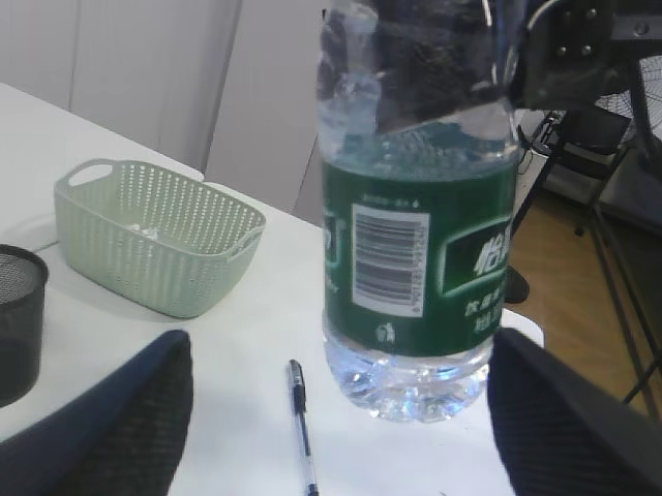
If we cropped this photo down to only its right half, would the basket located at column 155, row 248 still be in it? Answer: No.
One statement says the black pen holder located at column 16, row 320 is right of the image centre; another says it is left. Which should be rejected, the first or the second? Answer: The first.
